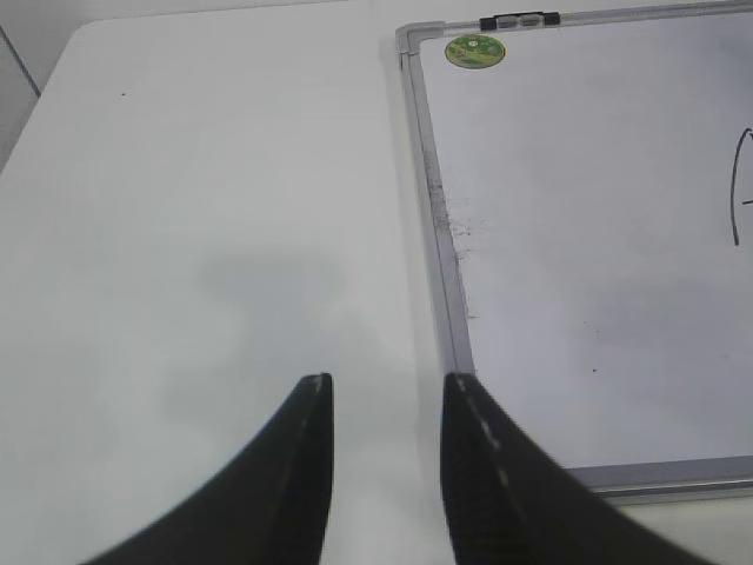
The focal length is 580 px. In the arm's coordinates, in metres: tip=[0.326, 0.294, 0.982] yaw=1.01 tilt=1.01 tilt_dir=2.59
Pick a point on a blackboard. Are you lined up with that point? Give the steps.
Blackboard: pixel (588, 234)
Spot straight below the gripper: below the picture
Gap right in the picture ≈ 0.136 m
Gap up in the picture ≈ 0.208 m
Picture right, in the arm's axes = (cos(yaw), sin(yaw)) = (cos(1.01), sin(1.01)) = (0.532, 0.847)
Picture up, in the arm's axes = (-sin(yaw), cos(yaw)) = (-0.847, 0.532)
Move = gap right · picture right + gap up · picture up = 0.136 · (0.532, 0.847) + 0.208 · (-0.847, 0.532) = (-0.104, 0.226) m
Target = tip + move = (0.326, 0.294) + (-0.104, 0.226) = (0.222, 0.520) m
Length of the move = √((-0.104)² + 0.226²) = 0.249 m
Lined up (within 0.02 m)? 0.249 ≥ 0.02, so no
